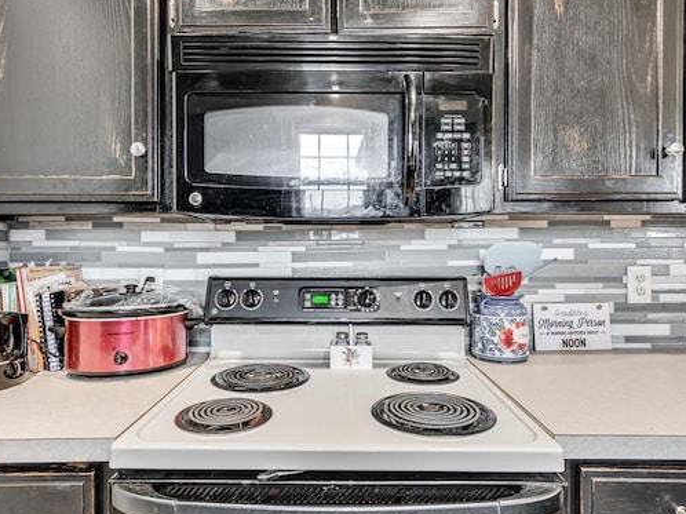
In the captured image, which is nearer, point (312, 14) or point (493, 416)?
point (493, 416)

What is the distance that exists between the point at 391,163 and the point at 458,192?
0.18 m

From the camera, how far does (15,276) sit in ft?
4.57

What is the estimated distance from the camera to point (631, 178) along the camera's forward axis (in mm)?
1204

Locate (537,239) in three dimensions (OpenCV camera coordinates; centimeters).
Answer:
(64, -6, 155)

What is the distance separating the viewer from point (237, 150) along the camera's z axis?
1.14 m

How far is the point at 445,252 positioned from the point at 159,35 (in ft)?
3.40

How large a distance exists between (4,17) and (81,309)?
754 mm

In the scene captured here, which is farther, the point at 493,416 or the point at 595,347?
the point at 595,347

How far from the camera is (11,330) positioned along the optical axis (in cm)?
115

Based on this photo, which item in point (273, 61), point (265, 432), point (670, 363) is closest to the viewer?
point (265, 432)

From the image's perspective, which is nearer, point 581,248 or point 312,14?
point 312,14

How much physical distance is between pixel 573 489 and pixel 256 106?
1065mm

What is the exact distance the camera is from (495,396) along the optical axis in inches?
44.2

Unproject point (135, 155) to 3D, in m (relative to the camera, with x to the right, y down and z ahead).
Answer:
(-0.52, -0.26, 1.16)

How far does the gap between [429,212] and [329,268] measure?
0.48 m

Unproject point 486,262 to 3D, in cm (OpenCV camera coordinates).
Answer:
(46, 2, 151)

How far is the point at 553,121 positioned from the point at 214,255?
107 centimetres

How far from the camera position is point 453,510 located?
788 millimetres

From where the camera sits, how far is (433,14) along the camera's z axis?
117 centimetres

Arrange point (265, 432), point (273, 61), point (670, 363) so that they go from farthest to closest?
1. point (670, 363)
2. point (273, 61)
3. point (265, 432)

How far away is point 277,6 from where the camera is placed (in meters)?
1.17

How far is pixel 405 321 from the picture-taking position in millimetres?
1416
